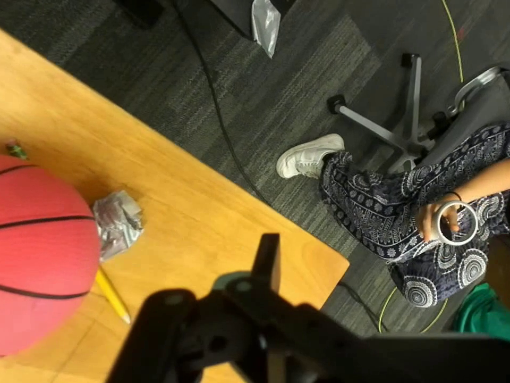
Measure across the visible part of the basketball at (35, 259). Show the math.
Real span ≈ 10.3 cm
Opposite edges: (35, 165), (35, 342)
Span in the image = 342 - 165 = 177 px
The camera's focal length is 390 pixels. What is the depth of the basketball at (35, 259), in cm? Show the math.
Distance = focal length * real span / span in the image = 390 * 10.3 / 177 = 22.7 cm
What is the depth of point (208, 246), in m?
0.38
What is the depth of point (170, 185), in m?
0.34
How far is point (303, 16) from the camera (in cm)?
129.4
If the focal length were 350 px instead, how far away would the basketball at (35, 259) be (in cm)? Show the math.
Distance = focal length * real span / span in the image = 350 * 10.3 / 177 = 20.4 cm
